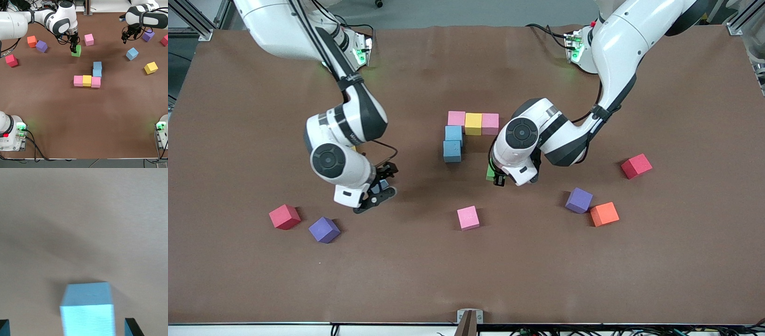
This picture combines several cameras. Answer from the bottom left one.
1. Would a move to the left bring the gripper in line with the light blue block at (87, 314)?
nope
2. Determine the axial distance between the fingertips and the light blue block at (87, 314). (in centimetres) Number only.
6.9
